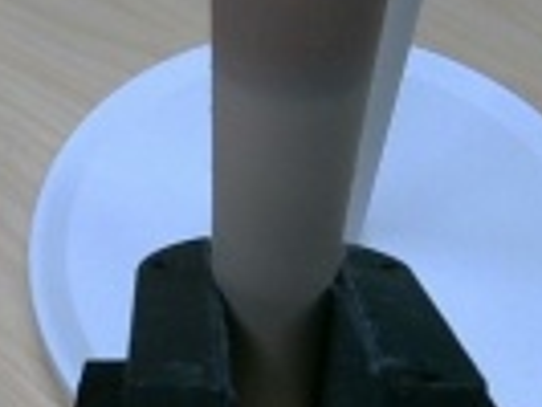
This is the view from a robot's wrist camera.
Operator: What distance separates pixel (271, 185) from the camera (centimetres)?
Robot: 7.1cm
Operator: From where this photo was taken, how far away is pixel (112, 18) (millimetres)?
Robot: 389mm
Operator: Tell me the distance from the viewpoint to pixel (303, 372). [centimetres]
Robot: 9.0cm
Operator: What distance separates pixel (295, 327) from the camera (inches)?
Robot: 3.3in
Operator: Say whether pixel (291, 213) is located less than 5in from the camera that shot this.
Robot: Yes
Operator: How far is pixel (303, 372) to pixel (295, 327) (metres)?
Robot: 0.008m
